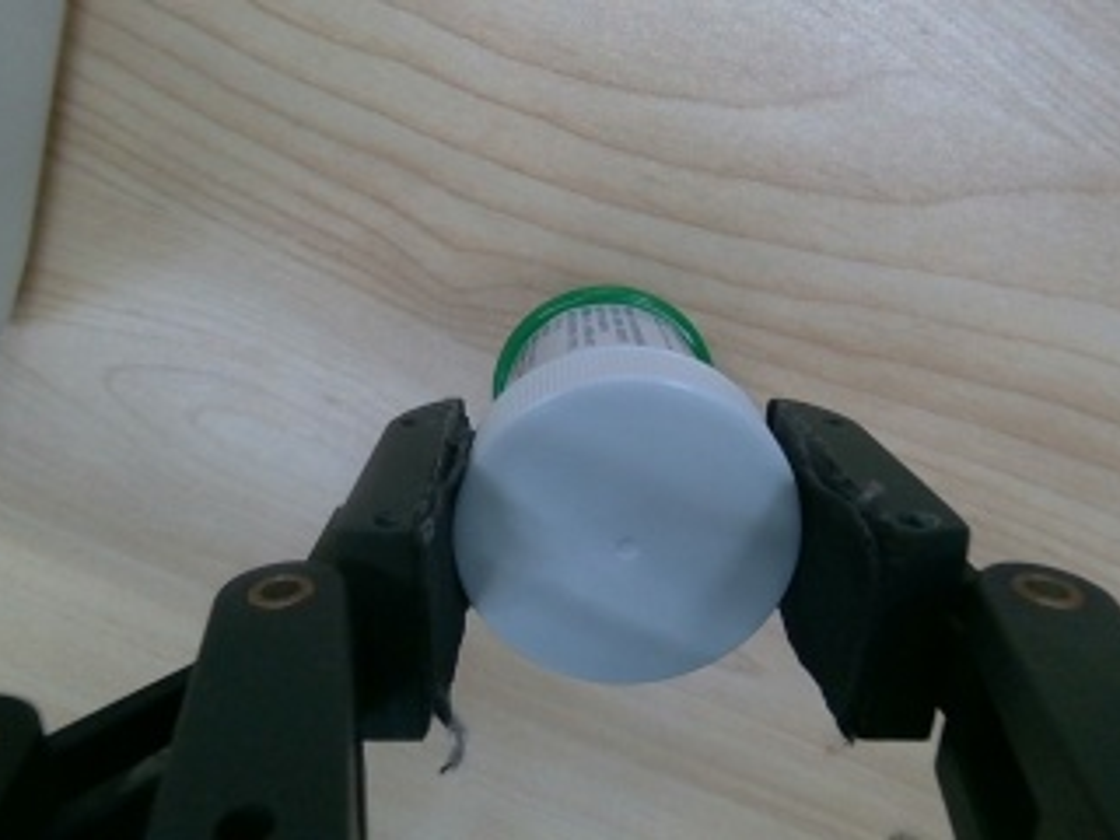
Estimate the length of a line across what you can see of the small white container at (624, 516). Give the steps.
Actual size ≈ 3.8 cm
Opposite edges: (478, 444), (799, 542)
Size in the image = √((799 − 478)² + (542 − 444)²) = 336 px
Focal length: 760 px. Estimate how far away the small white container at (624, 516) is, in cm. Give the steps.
Distance = focal length × actual size / size in the image = 760 × 3.8 / 336 = 8.6 cm
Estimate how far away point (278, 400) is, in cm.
17.6
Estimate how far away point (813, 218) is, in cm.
15.3
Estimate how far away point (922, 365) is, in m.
0.162
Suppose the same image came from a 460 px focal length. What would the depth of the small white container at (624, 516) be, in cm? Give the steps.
Distance = focal length × actual size / size in the image = 460 × 3.8 / 336 = 5.2 cm
